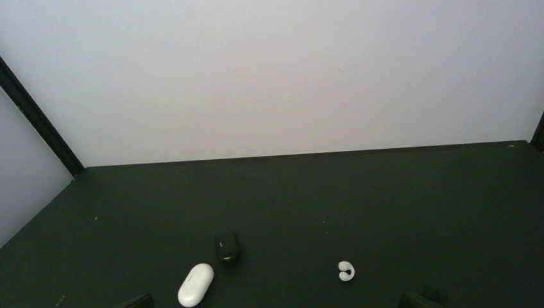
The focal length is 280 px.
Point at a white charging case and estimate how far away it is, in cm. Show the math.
Pixel: (193, 289)
Opposite edges: (185, 279), (206, 291)
Size in pixels = sqrt((206 - 185)^2 + (291 - 279)^2) = 24 px
Actual size ≈ 3.7 cm
Distance = focal length * actual size / size in pixels = 280 * 3.7 / 24 = 43.2 cm
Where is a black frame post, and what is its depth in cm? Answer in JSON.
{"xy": [17, 97], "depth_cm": 70.3}
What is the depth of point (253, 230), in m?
0.510
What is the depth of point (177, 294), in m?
0.433
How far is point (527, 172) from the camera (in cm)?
49.6
